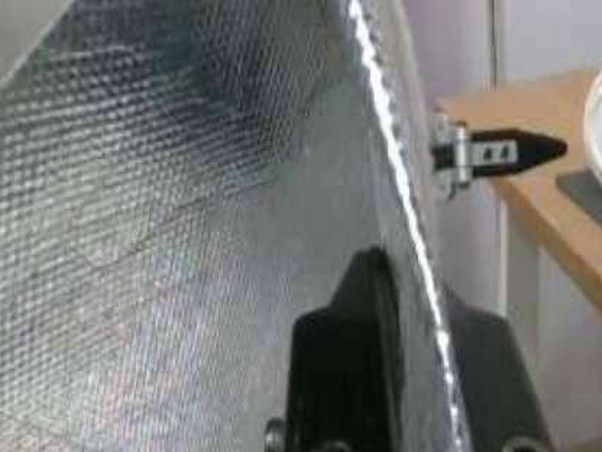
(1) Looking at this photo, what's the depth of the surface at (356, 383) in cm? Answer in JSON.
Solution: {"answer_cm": 10.7}
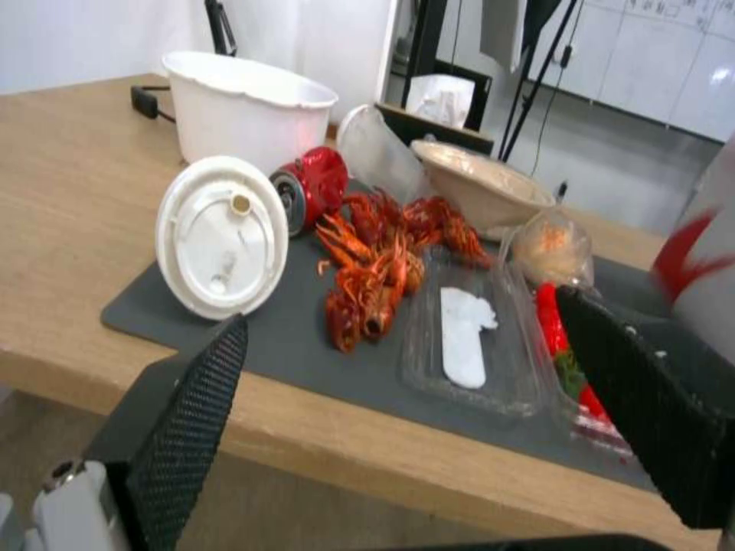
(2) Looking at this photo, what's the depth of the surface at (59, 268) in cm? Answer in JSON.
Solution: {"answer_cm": 26.6}
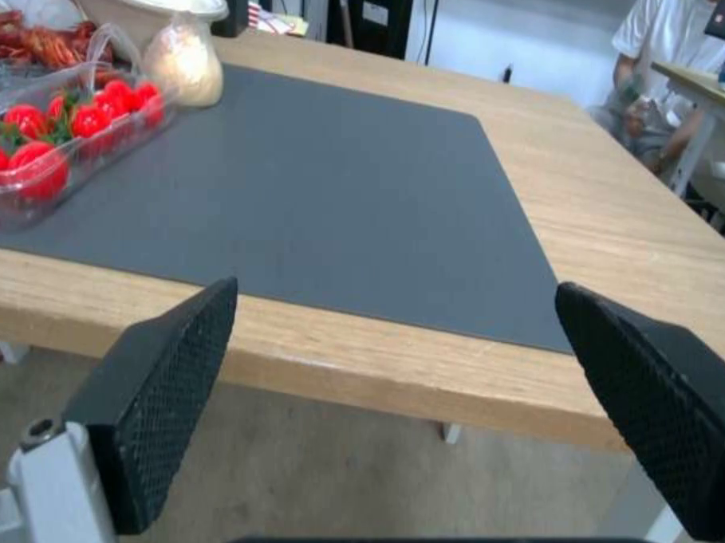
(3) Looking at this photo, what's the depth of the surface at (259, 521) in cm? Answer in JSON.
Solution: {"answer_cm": 86.2}
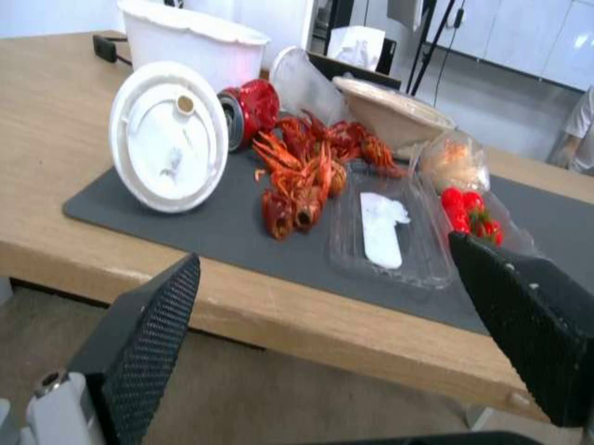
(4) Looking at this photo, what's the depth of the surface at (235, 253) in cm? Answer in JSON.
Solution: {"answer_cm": 22.6}
